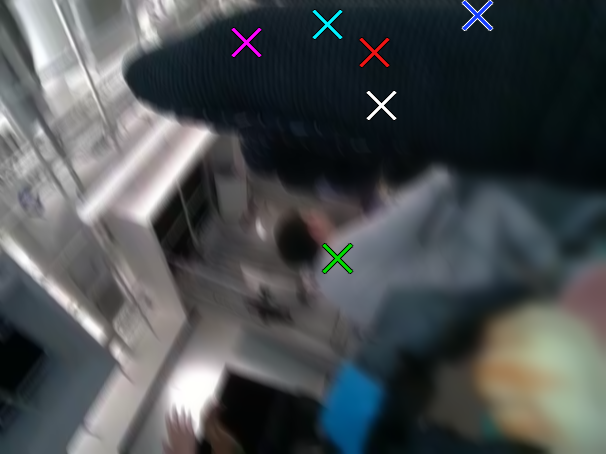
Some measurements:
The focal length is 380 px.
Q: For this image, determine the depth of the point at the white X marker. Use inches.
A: 4.1 in.
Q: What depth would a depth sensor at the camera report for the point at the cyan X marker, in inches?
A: 4.1 in.
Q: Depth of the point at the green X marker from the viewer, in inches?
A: 44.3 in.
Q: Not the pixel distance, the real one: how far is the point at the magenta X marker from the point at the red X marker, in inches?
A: 1.5 in.
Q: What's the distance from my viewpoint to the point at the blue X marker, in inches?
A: 3.7 in.
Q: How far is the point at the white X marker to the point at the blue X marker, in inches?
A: 1.2 in.
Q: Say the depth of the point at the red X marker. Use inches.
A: 4.0 in.
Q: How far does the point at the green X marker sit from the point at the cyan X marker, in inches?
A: 40.8 in.
